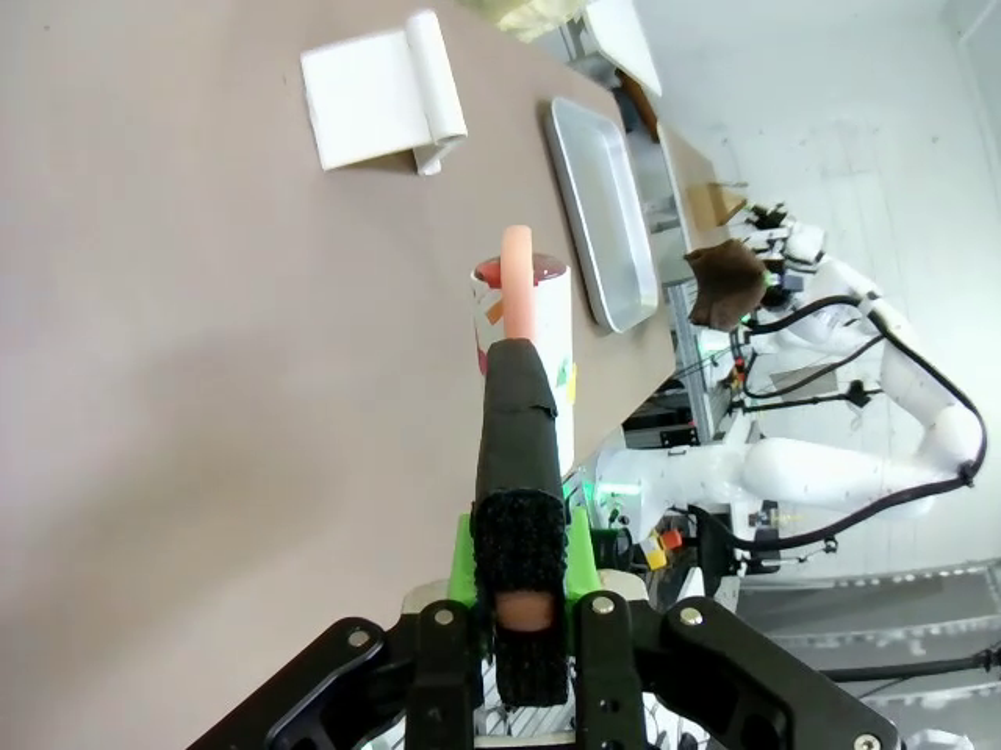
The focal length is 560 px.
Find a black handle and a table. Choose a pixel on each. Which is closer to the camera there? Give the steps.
Black handle: pixel (516, 453), depth ≈ 13.1 cm
Table: pixel (190, 360), depth ≈ 28.7 cm
Compare the depths: 13.1 < 28.7
Closer to the camera: black handle
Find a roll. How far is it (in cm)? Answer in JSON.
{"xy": [357, 102], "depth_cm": 37.7}
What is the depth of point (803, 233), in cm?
197.4
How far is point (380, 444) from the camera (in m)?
0.416
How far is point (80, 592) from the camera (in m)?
0.214
